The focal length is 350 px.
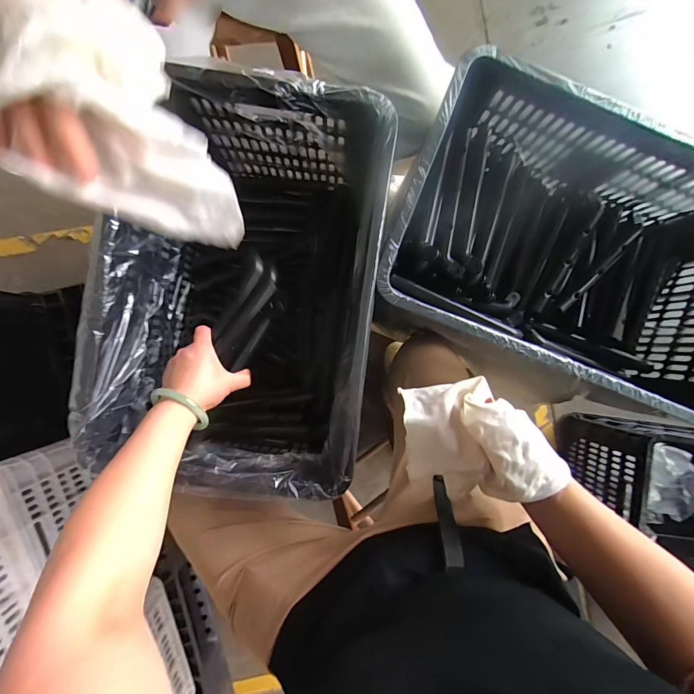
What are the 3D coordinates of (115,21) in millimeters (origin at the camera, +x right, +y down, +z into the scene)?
(-161, -227, 244)

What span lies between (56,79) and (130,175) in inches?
2.48

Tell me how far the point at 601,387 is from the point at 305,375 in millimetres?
453

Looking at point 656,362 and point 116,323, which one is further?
point 656,362

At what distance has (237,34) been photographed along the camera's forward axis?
1.774ft

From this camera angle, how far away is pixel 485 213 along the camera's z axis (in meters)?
0.59

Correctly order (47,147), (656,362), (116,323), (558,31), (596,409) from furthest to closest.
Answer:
(558,31) > (596,409) > (656,362) > (116,323) > (47,147)

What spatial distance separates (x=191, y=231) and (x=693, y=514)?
4.819 feet

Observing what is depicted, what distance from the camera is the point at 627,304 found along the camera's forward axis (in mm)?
634

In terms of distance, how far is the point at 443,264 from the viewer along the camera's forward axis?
1.876ft

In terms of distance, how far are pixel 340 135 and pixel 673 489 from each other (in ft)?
4.10

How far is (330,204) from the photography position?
70.4 cm

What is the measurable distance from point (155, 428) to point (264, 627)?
29.3cm

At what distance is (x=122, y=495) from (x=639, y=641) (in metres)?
0.50

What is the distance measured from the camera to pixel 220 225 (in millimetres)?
356

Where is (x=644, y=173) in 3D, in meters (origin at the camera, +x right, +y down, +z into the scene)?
(0.473, -0.275, 0.557)

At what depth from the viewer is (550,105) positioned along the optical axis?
1.680 ft

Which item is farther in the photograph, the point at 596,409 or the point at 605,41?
the point at 605,41

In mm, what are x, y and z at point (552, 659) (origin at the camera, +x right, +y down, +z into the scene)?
(130, 198, 222)

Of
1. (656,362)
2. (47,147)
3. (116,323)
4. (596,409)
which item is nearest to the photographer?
(47,147)

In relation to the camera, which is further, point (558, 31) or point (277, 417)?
point (558, 31)

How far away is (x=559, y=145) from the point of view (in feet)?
1.88

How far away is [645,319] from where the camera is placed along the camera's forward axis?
65.3 cm
